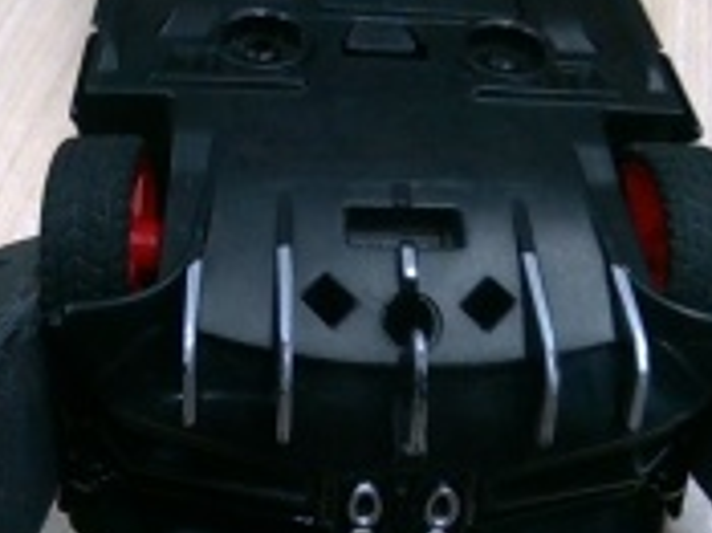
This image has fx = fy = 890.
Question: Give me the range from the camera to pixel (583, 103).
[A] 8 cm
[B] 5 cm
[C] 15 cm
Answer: A

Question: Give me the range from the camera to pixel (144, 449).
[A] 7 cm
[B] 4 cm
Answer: A

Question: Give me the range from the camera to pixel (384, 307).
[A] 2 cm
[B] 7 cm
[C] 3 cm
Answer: B

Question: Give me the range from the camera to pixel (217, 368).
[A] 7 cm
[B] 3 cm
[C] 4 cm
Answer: A

